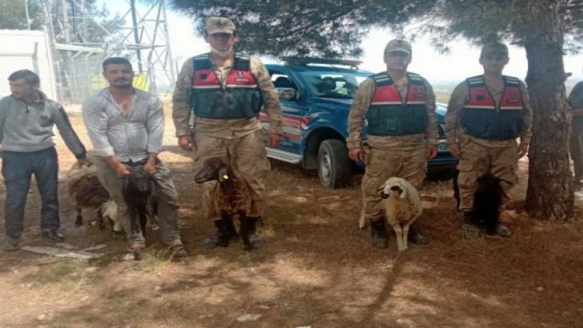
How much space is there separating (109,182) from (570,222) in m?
4.20

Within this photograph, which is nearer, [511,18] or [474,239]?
[511,18]

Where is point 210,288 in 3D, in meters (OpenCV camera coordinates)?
(-0.59, 0.91, 3.47)

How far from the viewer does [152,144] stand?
3977 millimetres

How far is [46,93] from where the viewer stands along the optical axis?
696 inches

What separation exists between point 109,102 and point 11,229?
5.46 feet

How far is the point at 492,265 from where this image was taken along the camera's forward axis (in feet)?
11.9

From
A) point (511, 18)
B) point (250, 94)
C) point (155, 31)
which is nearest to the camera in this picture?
point (511, 18)

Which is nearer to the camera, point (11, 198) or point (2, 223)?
point (11, 198)

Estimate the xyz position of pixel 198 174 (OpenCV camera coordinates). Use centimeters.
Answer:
(-75, 8, 385)

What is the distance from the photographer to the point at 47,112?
175 inches

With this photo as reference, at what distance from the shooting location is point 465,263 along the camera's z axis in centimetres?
370

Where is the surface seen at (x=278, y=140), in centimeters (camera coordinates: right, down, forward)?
(-12, -21, 421)

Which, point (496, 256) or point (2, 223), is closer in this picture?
point (496, 256)

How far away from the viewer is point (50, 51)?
59.8ft

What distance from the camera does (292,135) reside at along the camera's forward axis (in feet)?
22.5

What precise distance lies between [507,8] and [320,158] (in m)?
3.44

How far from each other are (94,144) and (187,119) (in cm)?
77

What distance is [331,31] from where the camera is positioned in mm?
4724

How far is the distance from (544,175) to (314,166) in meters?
3.13

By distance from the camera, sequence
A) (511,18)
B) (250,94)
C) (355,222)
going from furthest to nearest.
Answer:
1. (355,222)
2. (250,94)
3. (511,18)

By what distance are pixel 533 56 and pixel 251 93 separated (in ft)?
8.51

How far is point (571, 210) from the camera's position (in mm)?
4359
